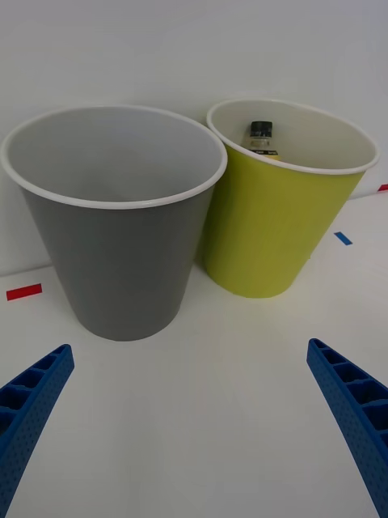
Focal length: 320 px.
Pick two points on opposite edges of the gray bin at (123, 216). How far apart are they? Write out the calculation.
Actual span ≈ 25.0 cm
Opposite edges: (89, 107), (182, 297)
Span in pixels = √((182 − 89)² + (297 − 107)²) = 212 px
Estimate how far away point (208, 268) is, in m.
0.502
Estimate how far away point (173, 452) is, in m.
0.320
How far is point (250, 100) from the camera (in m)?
0.440
